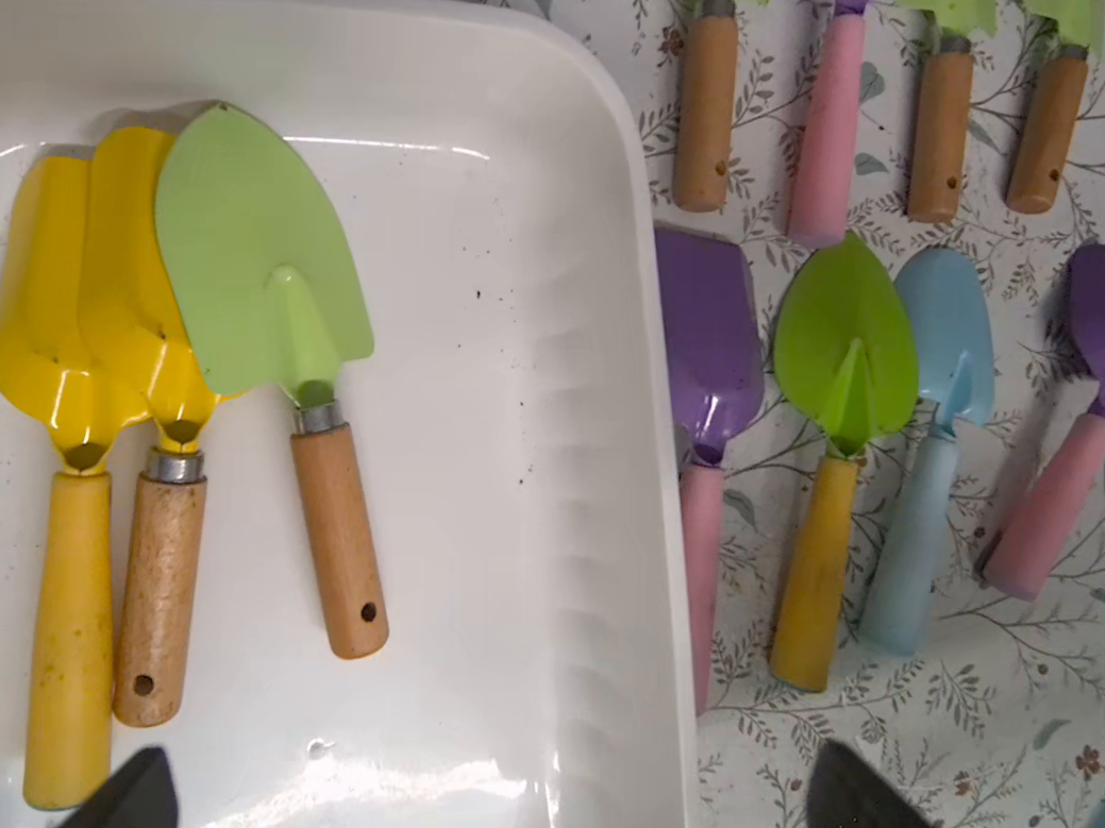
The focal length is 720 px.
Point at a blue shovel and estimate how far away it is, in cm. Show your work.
Position in the image: (938, 287)
Edges: (910, 654), (953, 250)
Size in pixels = √((953 - 910)² + (654 - 250)²) = 406 px
Actual size ≈ 19.7 cm
Distance = focal length × actual size / size in pixels = 720 × 19.7 / 406 = 34.9 cm
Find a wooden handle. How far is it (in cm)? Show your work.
Position in the image: (329, 469)
Edges: (319, 431), (363, 656)
Size in pixels = √((363 - 319)² + (656 - 431)²) = 229 px
Actual size ≈ 7.7 cm
Distance = focal length × actual size / size in pixels = 720 × 7.7 / 229 = 24.2 cm
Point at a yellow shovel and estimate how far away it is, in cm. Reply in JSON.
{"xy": [137, 336], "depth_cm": 22.6}
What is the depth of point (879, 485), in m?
0.371
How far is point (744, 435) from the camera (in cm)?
34.5
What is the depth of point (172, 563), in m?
0.231
